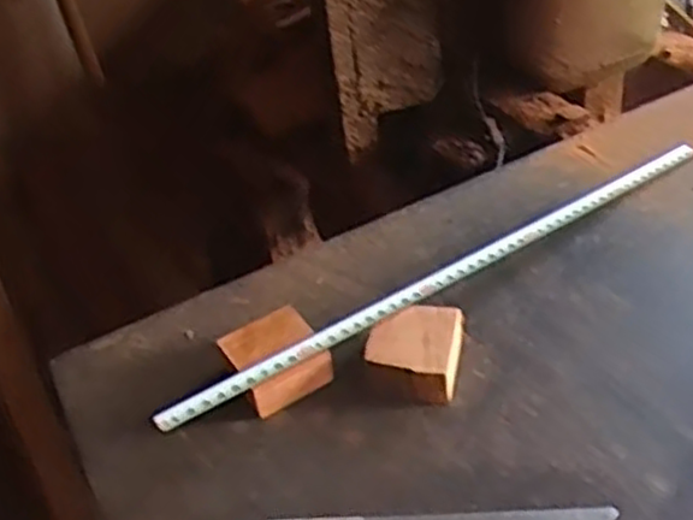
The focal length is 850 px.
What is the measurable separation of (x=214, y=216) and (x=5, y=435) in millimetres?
528

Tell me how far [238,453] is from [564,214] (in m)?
0.300

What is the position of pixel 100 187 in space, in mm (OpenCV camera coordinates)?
(-434, -129, 1519)

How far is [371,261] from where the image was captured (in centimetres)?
66.3

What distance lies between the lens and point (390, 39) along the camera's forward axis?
881 mm

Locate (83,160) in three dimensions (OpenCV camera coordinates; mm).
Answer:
(-453, -172, 1483)

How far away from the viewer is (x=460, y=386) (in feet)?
1.809

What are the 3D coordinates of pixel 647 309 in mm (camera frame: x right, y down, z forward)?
(210, 35, 582)

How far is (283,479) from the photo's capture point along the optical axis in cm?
51.8

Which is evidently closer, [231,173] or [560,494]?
[560,494]

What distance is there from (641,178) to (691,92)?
0.166 meters

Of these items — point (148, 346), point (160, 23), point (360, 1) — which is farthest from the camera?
point (160, 23)

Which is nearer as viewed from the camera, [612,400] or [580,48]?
[612,400]

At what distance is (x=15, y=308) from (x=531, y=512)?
1.050m

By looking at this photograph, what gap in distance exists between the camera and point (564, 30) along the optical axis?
860mm

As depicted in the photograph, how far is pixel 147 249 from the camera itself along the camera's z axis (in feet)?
5.267

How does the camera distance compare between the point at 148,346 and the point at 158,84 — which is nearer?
the point at 148,346

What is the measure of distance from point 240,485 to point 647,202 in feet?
1.261

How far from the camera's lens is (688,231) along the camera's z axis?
63.5cm

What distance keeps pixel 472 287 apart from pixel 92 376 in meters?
0.270

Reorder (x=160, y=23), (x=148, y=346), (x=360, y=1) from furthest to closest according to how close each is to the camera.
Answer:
(x=160, y=23) > (x=360, y=1) > (x=148, y=346)

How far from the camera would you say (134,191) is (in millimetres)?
1555

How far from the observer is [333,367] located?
22.36 inches
